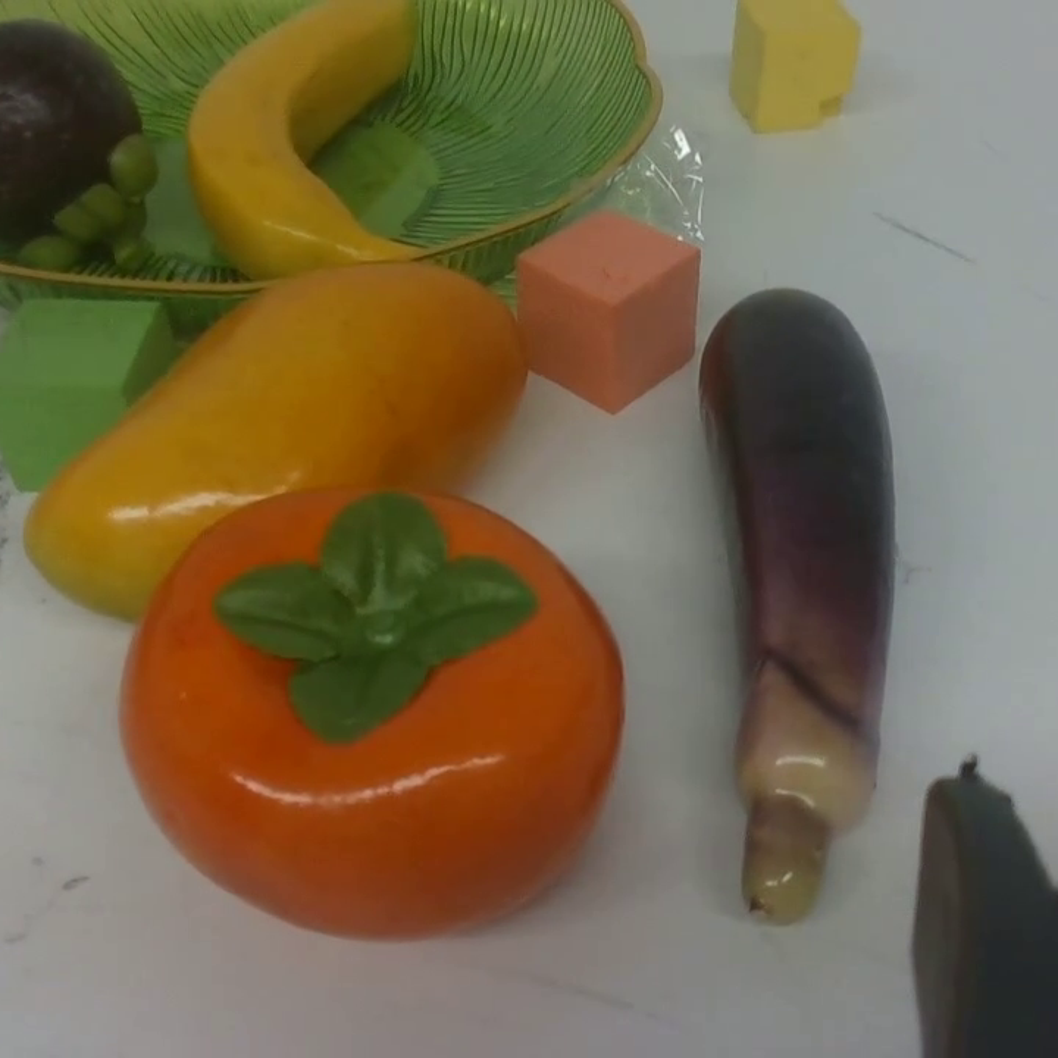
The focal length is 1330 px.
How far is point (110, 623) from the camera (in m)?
0.303
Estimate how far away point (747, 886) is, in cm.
24.0
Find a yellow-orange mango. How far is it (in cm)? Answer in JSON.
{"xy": [285, 428], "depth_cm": 27.3}
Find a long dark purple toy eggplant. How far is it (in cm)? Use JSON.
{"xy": [800, 485], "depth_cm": 28.1}
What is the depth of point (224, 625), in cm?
22.1
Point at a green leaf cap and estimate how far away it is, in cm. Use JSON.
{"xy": [373, 720], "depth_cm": 20.8}
